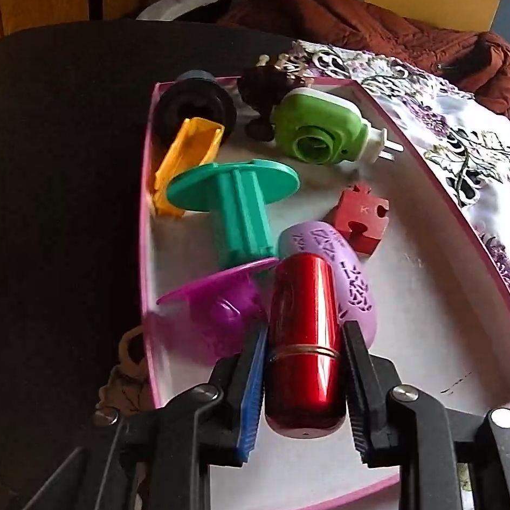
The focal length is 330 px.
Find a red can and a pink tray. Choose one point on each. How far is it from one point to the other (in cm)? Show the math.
Red can: at (305, 340), depth ≈ 10.1 cm
Pink tray: at (428, 296), depth ≈ 19.2 cm
Gap across the image ≈ 7.6 cm
Depth gap = 19.2 - 10.1 = 9.1 cm
Total distance = √(gap across the image² + depth gap²) = √(7.6² + 9.1²) = 11.9 cm
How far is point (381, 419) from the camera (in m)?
0.070
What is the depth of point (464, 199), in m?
0.276
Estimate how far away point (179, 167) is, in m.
0.187
